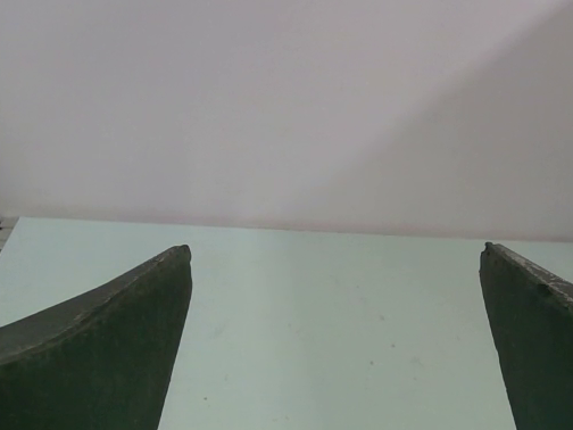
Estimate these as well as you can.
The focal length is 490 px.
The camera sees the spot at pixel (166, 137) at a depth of 722 mm.
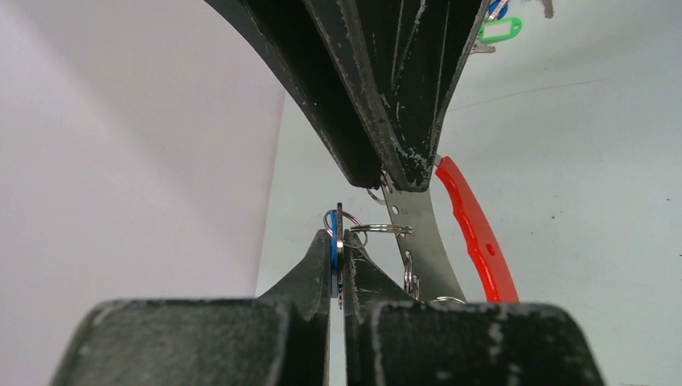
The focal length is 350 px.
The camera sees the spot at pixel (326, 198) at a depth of 603 mm.
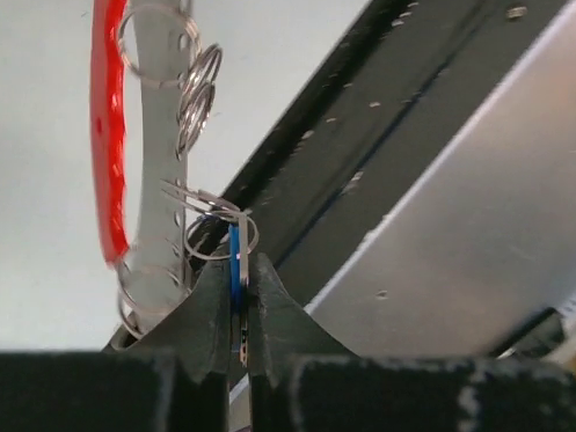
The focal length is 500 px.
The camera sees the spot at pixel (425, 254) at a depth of 508 mm.
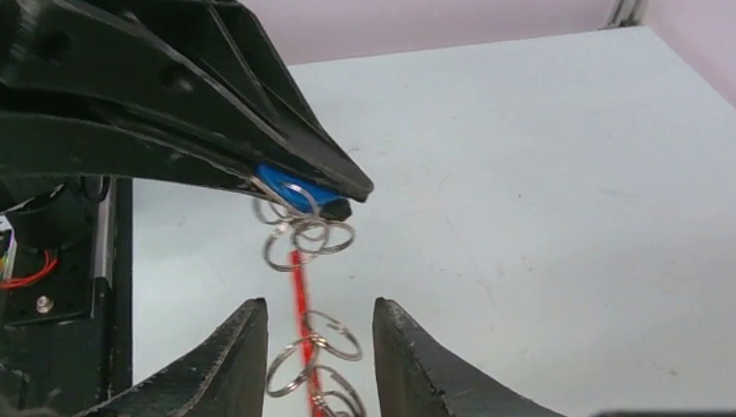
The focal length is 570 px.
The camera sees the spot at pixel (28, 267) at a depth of 480 mm.
